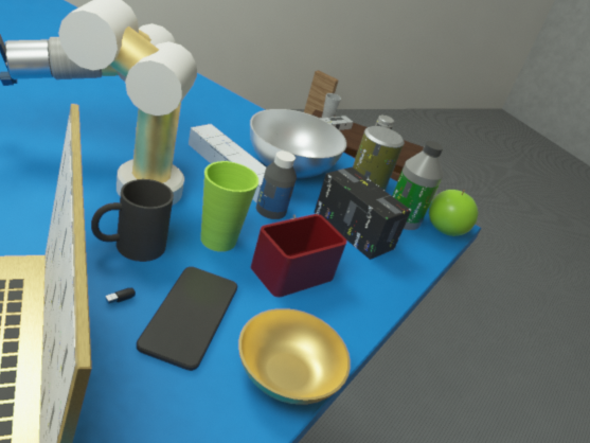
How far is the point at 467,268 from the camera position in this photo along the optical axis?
8.582ft

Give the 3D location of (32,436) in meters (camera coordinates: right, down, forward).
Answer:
(-0.241, 0.197, 0.512)

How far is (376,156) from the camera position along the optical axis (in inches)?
39.10

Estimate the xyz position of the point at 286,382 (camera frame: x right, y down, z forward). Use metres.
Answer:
(-0.009, 0.183, 0.643)

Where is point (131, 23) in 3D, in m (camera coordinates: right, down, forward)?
(-0.224, -0.272, 0.750)

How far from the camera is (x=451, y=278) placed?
252.4 centimetres

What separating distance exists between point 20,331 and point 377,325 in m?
0.440

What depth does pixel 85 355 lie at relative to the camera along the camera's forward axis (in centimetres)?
34.2

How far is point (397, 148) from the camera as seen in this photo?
3.251ft

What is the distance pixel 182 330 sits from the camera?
2.167 feet

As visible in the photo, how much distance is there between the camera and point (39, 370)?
0.567 m

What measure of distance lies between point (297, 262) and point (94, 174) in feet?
1.247

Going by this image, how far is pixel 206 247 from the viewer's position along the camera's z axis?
0.805 metres

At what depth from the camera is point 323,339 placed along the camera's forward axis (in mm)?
682
